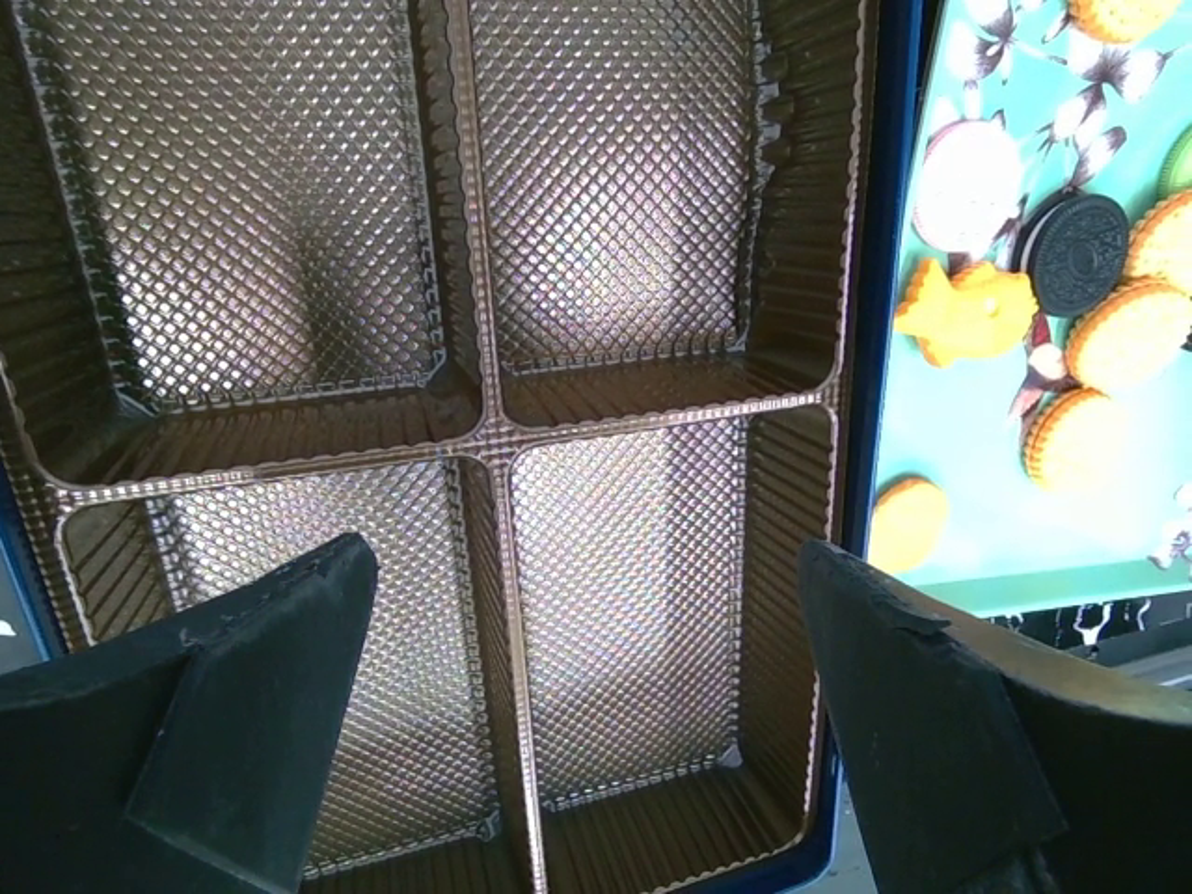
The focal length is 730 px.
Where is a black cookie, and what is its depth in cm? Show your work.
Pixel: (1073, 243)
Endpoints: (1071, 196), (1071, 315)
Apparent span = 315 - 196 = 119 px
Physical span ≈ 4.5 cm
Depth = focal length * physical span / apparent span = 730 * 4.5 / 119 = 27.6 cm
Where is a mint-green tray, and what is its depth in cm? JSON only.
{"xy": [1025, 548], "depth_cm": 34.4}
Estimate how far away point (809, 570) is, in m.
0.14
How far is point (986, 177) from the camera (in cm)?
25.9
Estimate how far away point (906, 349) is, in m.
0.28
